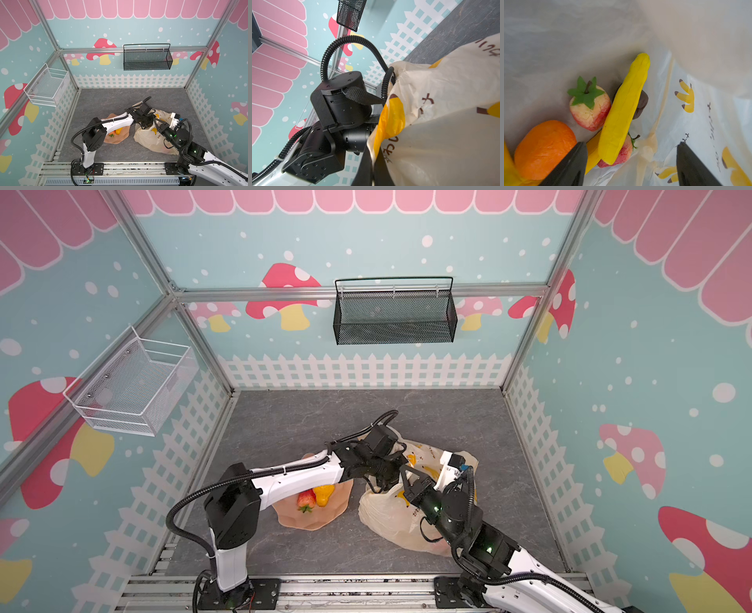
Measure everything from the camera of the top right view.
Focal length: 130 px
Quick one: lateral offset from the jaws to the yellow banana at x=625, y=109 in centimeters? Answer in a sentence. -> It comes to 0.4 centimeters left.
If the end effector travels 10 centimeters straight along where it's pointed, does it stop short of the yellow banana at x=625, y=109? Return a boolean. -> false
